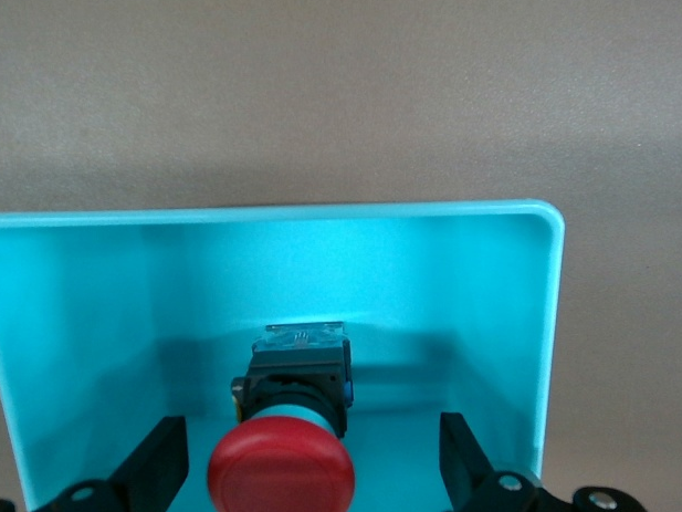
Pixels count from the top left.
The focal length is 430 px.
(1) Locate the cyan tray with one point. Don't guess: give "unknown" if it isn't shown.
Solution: (272, 212)
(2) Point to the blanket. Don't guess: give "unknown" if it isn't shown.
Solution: unknown
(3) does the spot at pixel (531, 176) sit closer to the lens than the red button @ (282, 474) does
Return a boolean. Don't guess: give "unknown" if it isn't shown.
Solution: False
